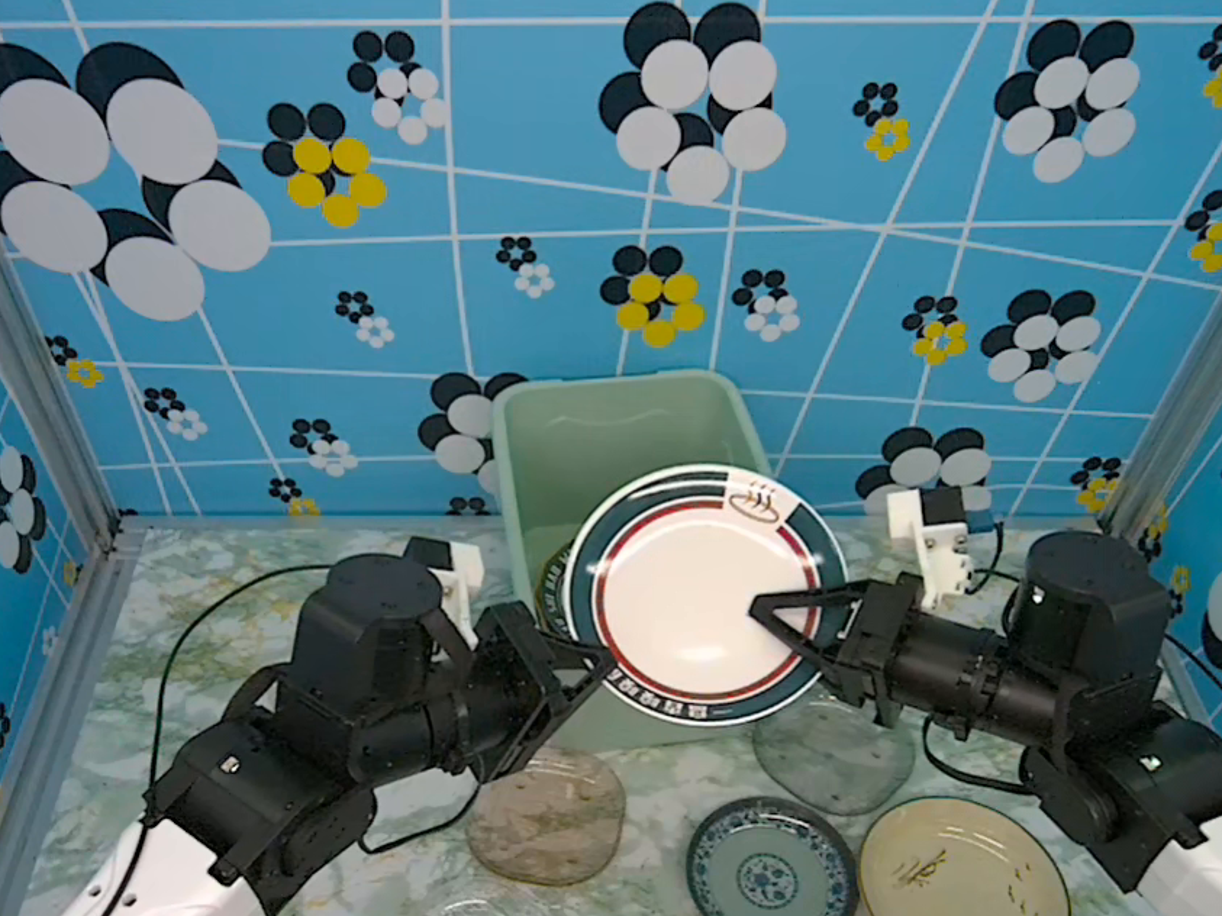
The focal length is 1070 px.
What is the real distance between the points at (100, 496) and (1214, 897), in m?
1.131
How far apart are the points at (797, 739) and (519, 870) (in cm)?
30.4
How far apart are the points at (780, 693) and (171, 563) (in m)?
0.792
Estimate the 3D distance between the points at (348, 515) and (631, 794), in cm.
48.6
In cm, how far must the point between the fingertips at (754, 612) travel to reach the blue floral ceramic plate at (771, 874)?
35.4
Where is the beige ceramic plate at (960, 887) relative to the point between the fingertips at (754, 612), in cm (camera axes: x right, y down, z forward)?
23.0, 24.1, 24.7
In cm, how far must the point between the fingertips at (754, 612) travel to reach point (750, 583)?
2.1
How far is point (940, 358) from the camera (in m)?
1.104
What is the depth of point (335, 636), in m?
0.492
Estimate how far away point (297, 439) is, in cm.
118.8
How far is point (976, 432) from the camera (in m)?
1.167
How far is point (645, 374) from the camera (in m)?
1.106
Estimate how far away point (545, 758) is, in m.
1.028
